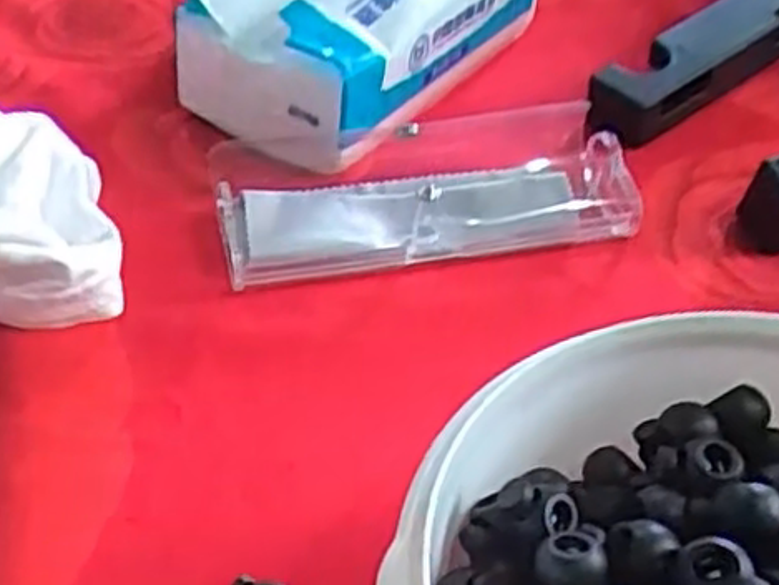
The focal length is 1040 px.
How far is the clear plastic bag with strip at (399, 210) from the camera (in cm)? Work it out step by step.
Edges: (217, 221), (627, 167)
Real size ≈ 16.2 cm
Size in the image = √((627 - 217)² + (221 - 167)²) = 414 px
Distance = focal length × real size / size in the image = 1040 × 16.2 / 414 = 40.7 cm
